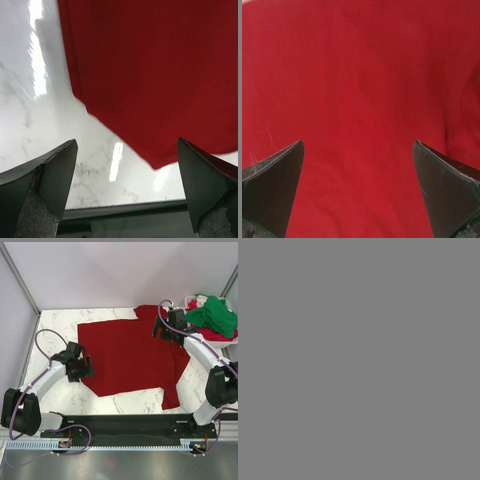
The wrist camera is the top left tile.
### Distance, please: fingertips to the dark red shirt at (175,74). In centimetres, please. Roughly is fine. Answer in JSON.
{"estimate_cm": 9}

